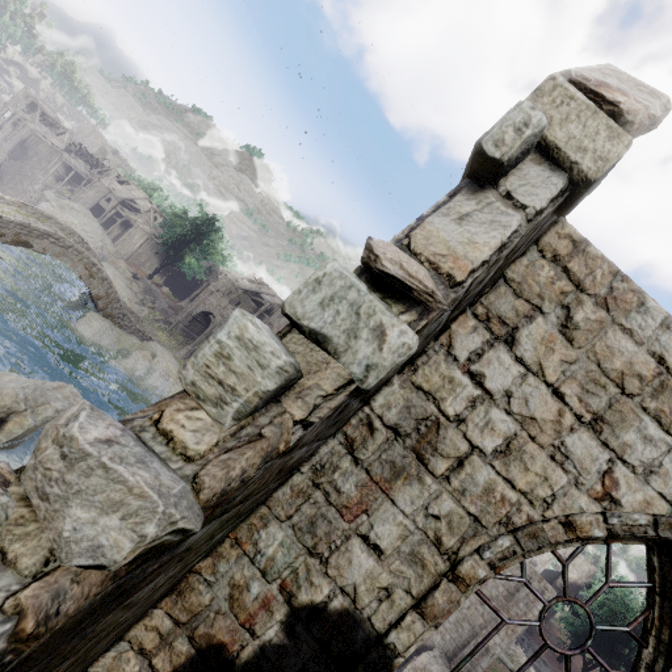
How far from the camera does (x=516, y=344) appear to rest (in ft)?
11.9

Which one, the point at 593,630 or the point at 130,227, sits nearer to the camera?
the point at 593,630

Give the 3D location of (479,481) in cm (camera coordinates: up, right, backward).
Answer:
(-124, 123, -345)

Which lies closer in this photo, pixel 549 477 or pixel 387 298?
pixel 387 298

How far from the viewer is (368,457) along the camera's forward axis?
3.60 m

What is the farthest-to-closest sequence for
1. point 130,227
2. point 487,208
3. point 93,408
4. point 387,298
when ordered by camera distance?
point 130,227, point 487,208, point 387,298, point 93,408

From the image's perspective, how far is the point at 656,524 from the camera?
319cm

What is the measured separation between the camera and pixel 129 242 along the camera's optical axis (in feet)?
216

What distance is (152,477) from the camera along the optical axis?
45.7 inches

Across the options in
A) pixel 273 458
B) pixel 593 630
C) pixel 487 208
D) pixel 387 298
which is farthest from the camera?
pixel 593 630

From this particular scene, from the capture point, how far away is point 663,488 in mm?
3281

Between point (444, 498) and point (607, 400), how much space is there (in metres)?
1.62

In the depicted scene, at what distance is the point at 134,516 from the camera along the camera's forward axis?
108 cm

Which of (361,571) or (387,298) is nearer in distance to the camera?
(387,298)

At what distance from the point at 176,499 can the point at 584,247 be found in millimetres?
3904

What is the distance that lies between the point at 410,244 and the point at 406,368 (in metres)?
1.70

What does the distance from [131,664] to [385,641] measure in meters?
2.20

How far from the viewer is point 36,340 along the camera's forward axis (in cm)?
2721

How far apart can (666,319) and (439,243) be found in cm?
273

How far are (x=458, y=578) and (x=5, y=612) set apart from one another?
127 inches

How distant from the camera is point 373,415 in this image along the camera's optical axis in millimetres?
3659

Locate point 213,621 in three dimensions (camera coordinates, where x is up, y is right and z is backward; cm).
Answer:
(-246, -105, -348)

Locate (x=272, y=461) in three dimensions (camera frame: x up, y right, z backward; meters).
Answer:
(-0.52, -0.26, -1.70)
